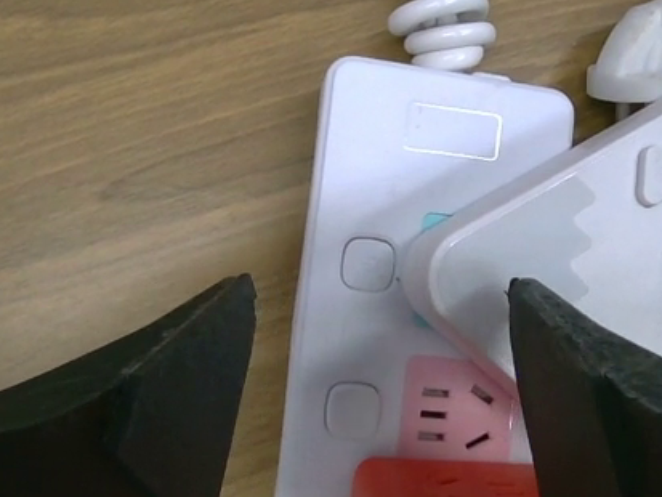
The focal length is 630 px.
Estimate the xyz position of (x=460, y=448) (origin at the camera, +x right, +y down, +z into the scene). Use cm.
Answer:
(3.8, 5.8, 18.2)

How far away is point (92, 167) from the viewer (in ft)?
0.68

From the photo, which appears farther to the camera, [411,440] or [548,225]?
[411,440]

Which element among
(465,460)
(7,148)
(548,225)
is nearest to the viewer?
(548,225)

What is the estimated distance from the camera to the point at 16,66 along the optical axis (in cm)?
20.6

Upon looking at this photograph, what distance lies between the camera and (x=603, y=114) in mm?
216

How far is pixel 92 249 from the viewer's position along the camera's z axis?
0.21m

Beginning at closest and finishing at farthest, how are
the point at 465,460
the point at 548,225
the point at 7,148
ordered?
the point at 548,225 < the point at 465,460 < the point at 7,148

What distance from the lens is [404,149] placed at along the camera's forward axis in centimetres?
18.1

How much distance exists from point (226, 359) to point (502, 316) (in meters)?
0.07

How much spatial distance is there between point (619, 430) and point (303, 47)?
0.560 ft

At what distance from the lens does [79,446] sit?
0.251ft

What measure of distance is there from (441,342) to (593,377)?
9.9cm

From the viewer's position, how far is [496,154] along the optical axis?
183 mm

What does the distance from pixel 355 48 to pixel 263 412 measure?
12.5 centimetres

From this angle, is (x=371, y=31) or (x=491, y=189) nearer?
(x=491, y=189)

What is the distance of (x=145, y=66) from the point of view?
0.21 m

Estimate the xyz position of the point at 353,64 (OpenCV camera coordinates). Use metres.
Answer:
(0.007, -0.053, 0.181)

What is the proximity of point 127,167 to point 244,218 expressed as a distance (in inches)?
1.58

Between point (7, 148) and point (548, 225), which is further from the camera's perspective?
point (7, 148)

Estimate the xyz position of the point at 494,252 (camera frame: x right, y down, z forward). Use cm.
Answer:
(4.1, 0.1, 15.3)

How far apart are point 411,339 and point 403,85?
0.243 feet

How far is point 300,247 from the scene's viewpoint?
0.21 meters
